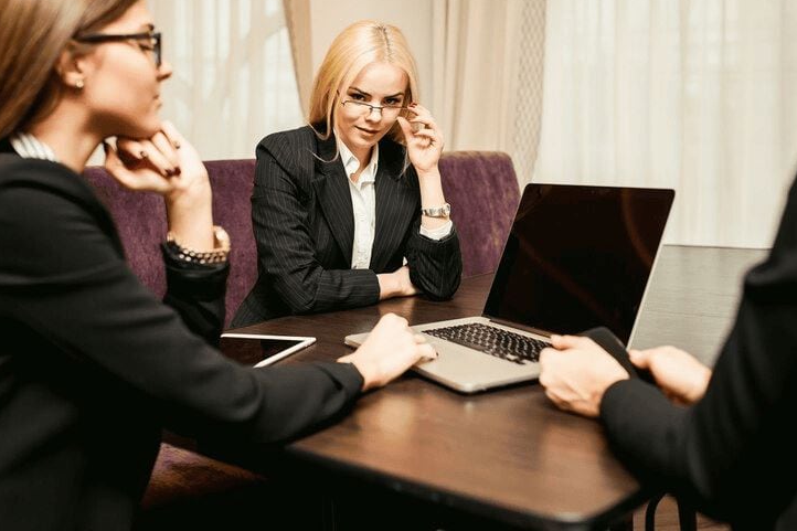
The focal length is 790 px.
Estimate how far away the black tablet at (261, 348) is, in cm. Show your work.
Edge pixels: (220, 338), (315, 342)
True span ≈ 16.0 cm
Apparent span = sqrt((315 - 220)^2 + (342 - 338)^2) = 95 px
Distance = focal length * true span / apparent span = 790 * 16.0 / 95 = 133.1 cm
